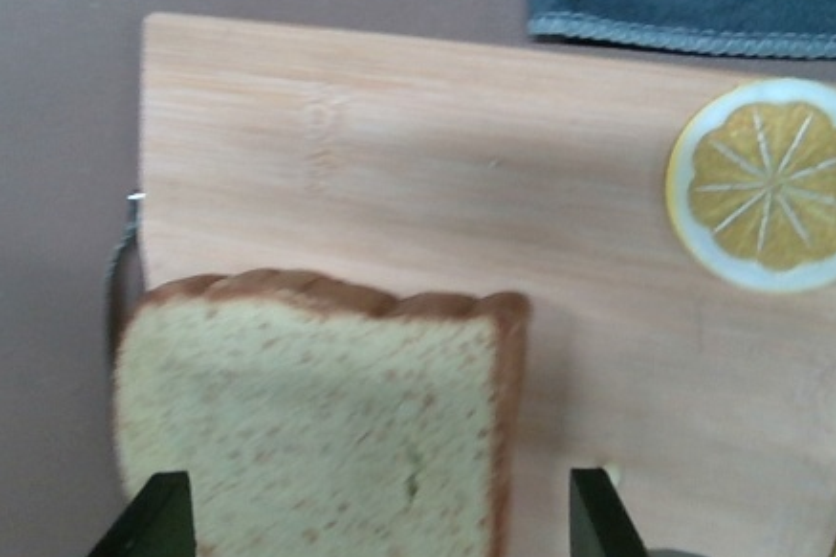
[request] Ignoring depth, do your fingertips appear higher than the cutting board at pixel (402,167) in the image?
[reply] No.
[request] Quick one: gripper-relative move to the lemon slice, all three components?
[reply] Move 10.6 cm right, 6.6 cm up and 4.2 cm forward.
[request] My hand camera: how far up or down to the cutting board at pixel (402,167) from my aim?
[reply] Shift 6.7 cm up to line up.
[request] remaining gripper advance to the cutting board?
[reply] About 7.8 cm.
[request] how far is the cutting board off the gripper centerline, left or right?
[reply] Probably 0.3 cm right.
